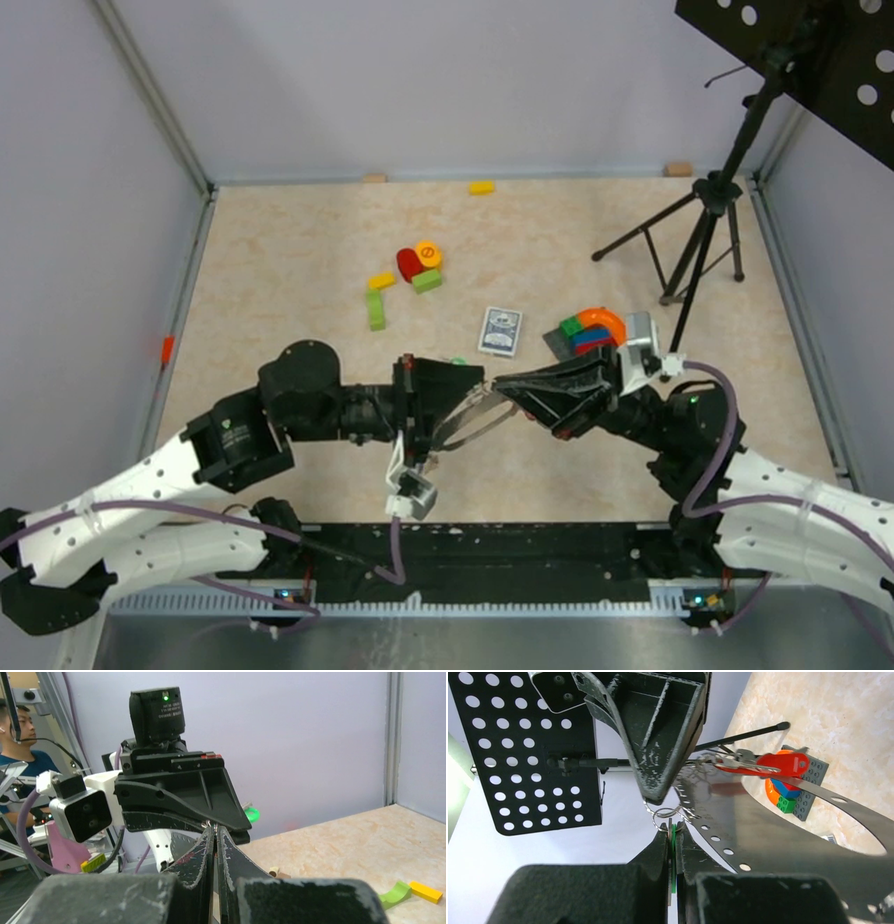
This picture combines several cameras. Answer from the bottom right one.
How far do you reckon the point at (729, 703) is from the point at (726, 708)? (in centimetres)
Around 1.7cm.
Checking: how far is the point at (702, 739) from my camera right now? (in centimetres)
Roughly 90.0cm from the viewpoint.
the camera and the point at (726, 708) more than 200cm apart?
no
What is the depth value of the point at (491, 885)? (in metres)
It's 0.686m away.
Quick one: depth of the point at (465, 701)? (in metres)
It's about 0.463m away.
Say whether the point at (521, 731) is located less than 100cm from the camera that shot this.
yes
